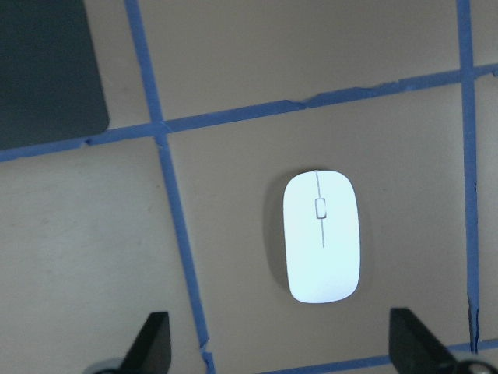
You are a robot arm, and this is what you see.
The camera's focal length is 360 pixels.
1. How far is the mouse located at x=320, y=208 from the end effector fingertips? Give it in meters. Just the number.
0.140
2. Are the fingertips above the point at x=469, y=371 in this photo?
yes
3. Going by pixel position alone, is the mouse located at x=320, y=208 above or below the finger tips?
above
